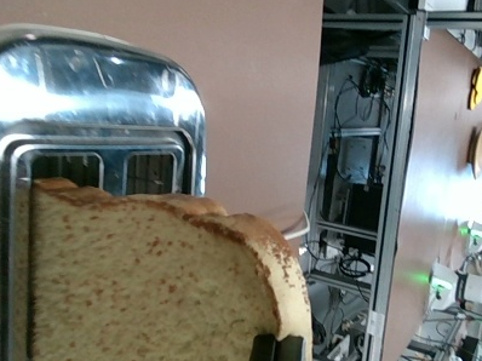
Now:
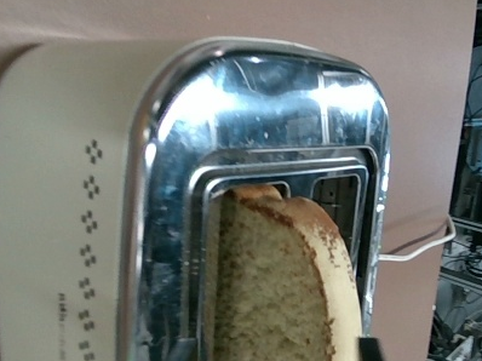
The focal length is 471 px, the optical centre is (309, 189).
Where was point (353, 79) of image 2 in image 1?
[162, 70]
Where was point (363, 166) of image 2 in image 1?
[179, 146]
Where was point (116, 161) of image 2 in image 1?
out of view
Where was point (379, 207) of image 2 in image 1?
[199, 184]
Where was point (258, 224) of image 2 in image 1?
[66, 187]
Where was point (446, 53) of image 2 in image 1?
[294, 63]
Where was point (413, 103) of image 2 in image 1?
[264, 107]
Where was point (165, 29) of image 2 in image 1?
out of view
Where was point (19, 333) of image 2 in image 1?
out of view
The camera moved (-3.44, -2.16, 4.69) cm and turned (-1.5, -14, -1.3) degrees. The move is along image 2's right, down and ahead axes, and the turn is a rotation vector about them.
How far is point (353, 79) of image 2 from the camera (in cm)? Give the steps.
In image 1: (162, 70)
Lens distortion: small
Corrected for the turn = (162, 70) rotated by (1.5, 14, 1.3) degrees = (284, 60)
Disparity in x = 284 - 353 = -69 px
Pixels from centre = 284 - 309 = -25 px
Depth = (focal length * move right - pixels from centre * move ahead) / disparity = (471 * (-3.44) - (-25) * 4.69) / (-69) = (-1620.24 - (-117.25)) / (-69) = -1502.99 / (-69) = 21.8 cm
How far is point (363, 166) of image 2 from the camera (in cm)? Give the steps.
In image 1: (179, 146)
Lens distortion: small
Corrected for the turn = (179, 146) rotated by (1.5, 14, 1.3) degrees = (298, 134)
Disparity in x = 298 - 363 = -65 px
Pixels from centre = 298 - 309 = -11 px
Depth = (focal length * move right - pixels from centre * move ahead) / disparity = (471 * (-3.44) - (-11) * 4.69) / (-65) = (-1620.24 - (-51.59)) / (-65) = -1568.65 / (-65) = 24.1 cm
